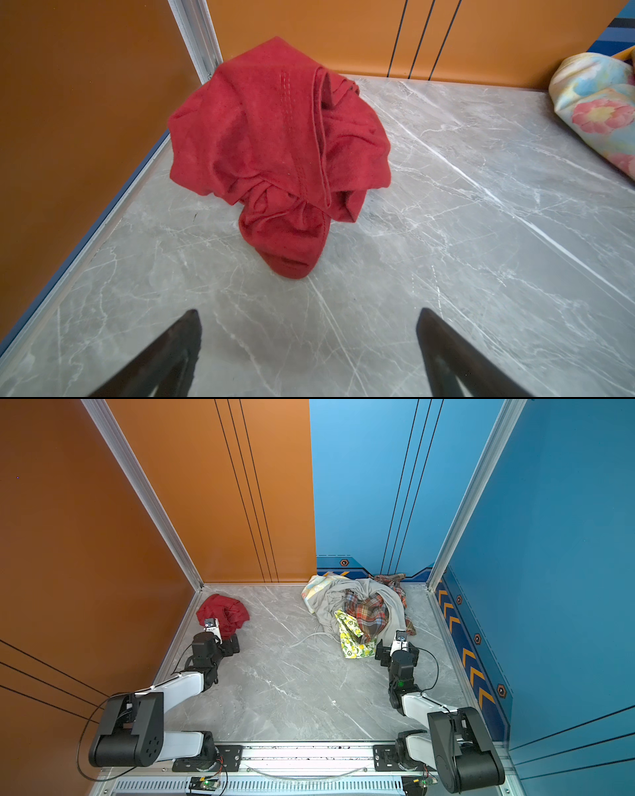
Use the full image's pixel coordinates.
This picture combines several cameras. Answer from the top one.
alignment move for the cloth near 274,154?
2.2 cm left; 4.2 cm up.
If the gripper moves 10 cm in the direction it points, is it still short of the cloth near 274,154, or not? Answer yes or no.
No.
